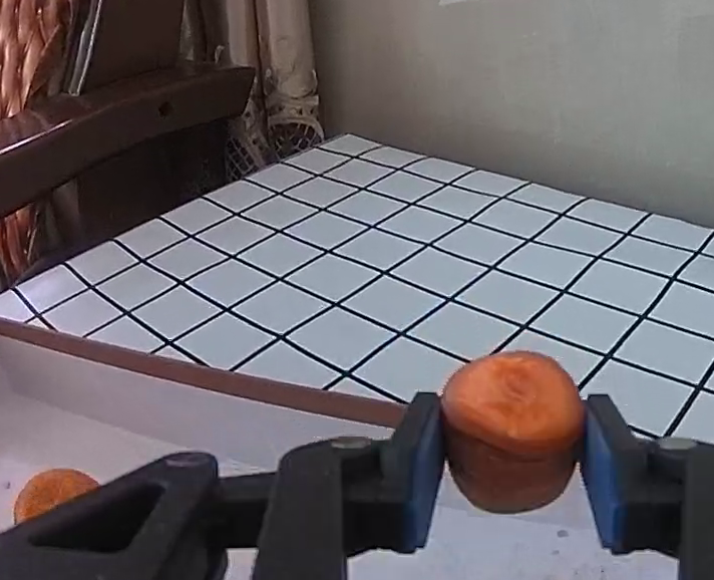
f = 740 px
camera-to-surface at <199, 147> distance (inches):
25
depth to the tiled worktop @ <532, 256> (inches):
17
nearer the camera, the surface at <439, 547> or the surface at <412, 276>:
surface at <439, 547>
